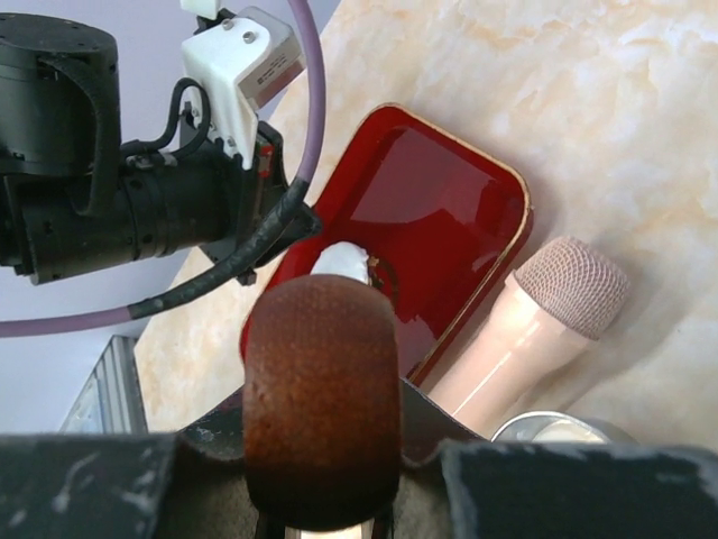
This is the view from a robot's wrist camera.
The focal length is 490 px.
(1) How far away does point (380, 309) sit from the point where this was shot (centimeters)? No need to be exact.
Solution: about 7 centimeters
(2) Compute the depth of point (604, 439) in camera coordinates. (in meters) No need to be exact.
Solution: about 0.21 meters
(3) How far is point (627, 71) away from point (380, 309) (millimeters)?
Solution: about 250 millimeters
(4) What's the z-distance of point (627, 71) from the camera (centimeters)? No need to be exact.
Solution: about 25 centimeters
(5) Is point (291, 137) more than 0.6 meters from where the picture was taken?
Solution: no
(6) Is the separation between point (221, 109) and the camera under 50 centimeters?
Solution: yes
